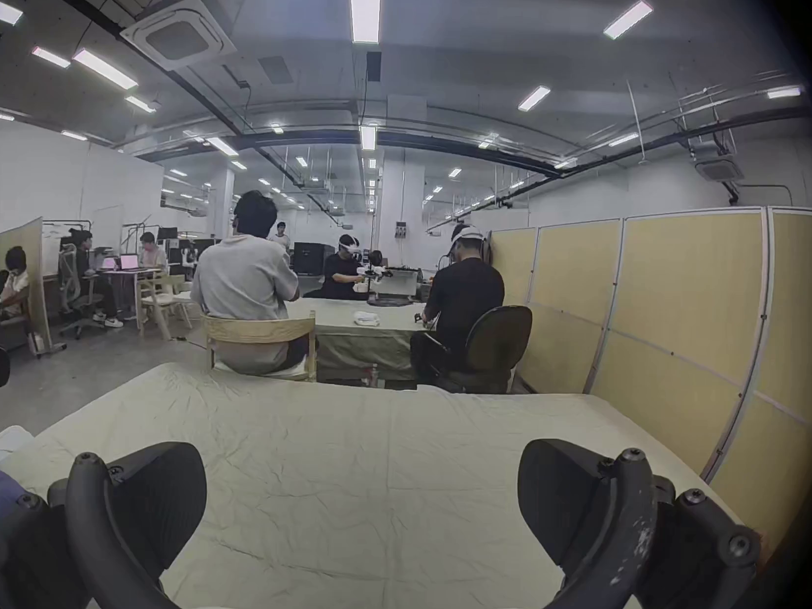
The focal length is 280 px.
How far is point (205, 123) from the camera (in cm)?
520.6
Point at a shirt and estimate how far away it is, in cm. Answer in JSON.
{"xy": [469, 287], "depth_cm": 139.8}
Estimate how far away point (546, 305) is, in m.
1.926
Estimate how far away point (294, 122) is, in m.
5.688
